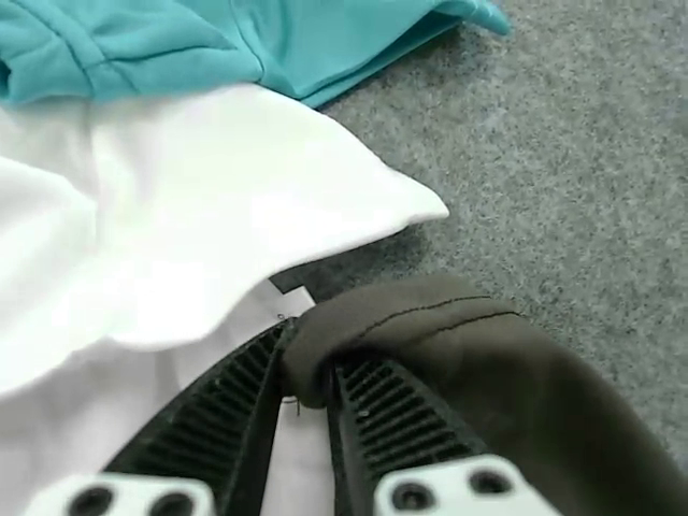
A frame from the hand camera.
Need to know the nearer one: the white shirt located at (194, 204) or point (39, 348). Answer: point (39, 348)
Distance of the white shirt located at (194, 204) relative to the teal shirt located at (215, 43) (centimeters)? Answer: around 4.8 centimetres
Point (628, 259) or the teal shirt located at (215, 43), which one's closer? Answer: the teal shirt located at (215, 43)
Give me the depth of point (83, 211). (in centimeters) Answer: around 12.1 centimetres
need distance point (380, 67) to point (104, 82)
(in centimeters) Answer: around 8.5 centimetres
